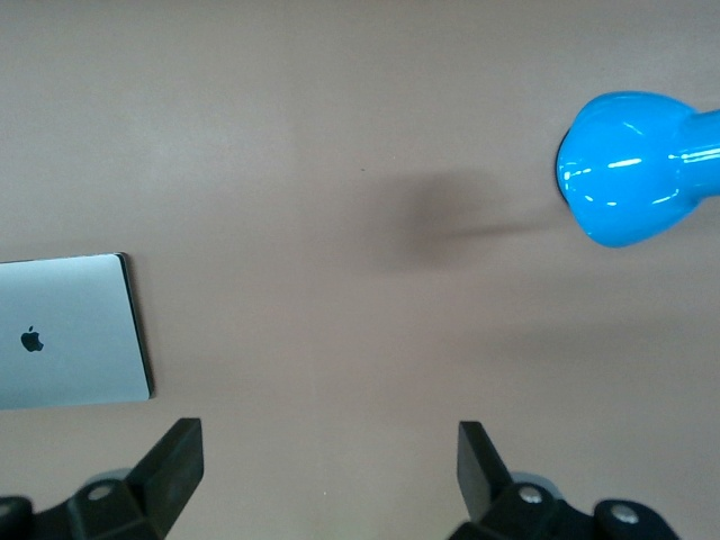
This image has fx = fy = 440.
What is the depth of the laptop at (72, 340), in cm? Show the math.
Real span ≈ 21.1 cm
Edges: (67, 258), (76, 404)
Span in the image = √((76 − 67)² + (404 − 258)²) = 146 px
Distance from the camera = focal length × real span ÷ span in the image = 440 × 21.1 ÷ 146 = 63.6 cm
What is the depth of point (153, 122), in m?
0.55
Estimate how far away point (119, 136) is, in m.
0.55
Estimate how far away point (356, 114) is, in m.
0.54
